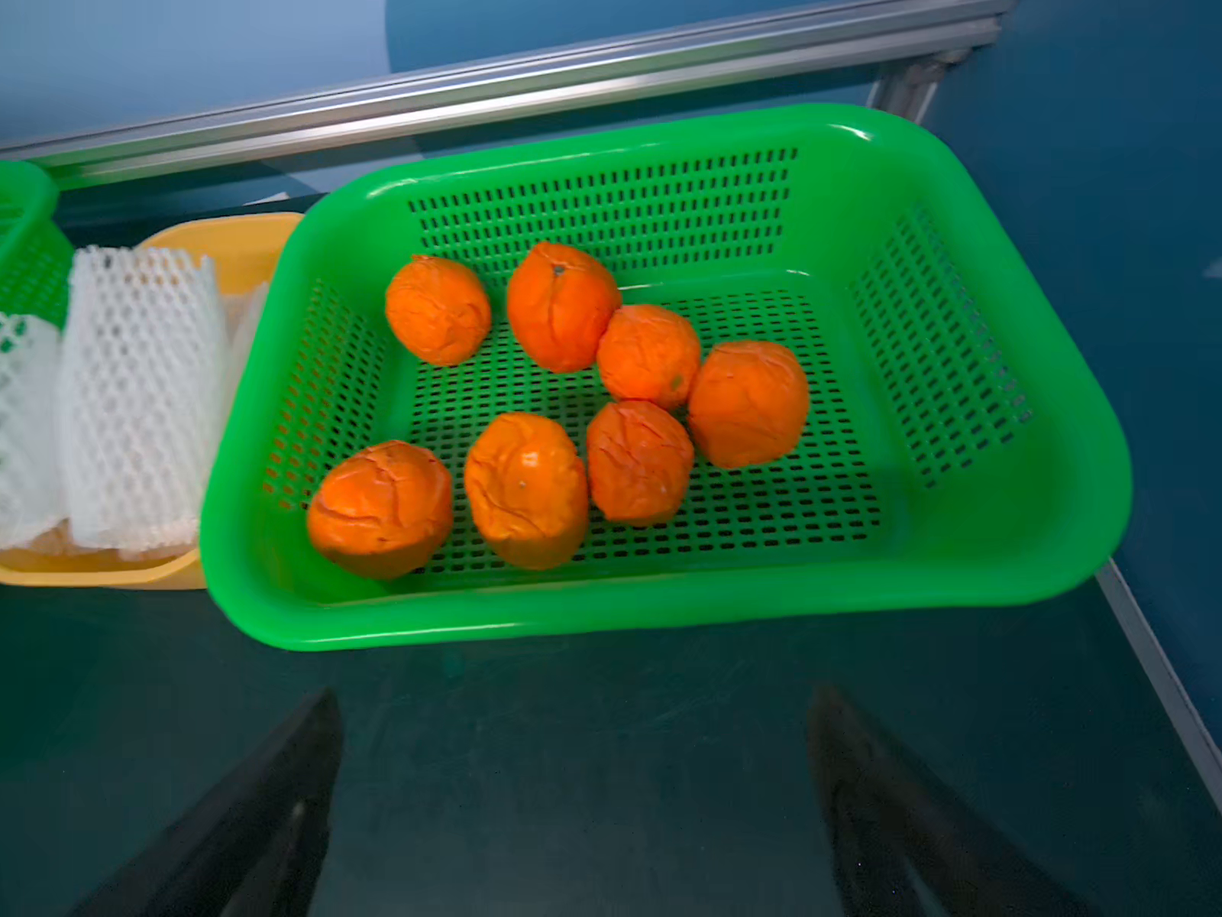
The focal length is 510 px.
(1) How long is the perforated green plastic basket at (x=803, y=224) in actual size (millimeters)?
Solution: 375 millimetres
